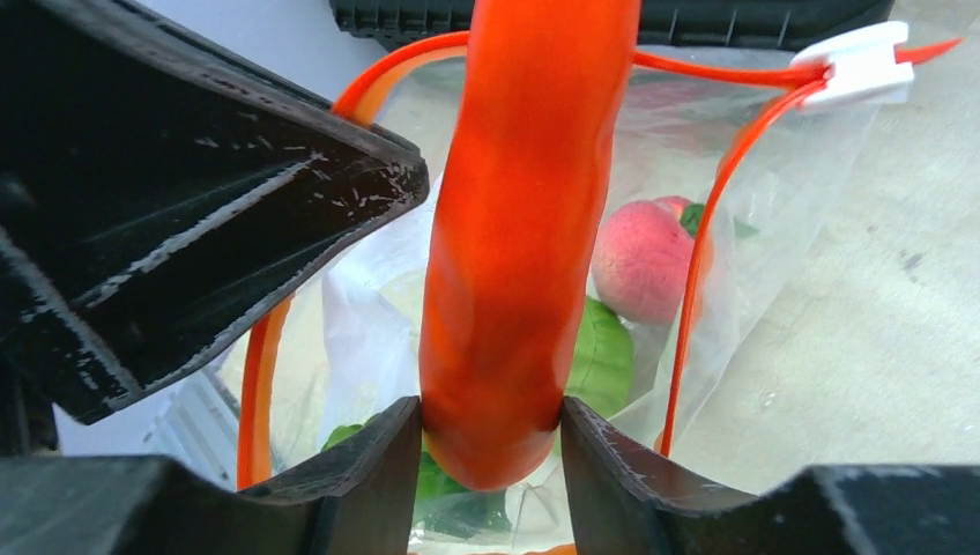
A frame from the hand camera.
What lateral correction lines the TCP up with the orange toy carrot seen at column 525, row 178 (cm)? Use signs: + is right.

0.7

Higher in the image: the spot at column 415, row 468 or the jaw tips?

the jaw tips

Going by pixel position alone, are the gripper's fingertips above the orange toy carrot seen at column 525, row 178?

no

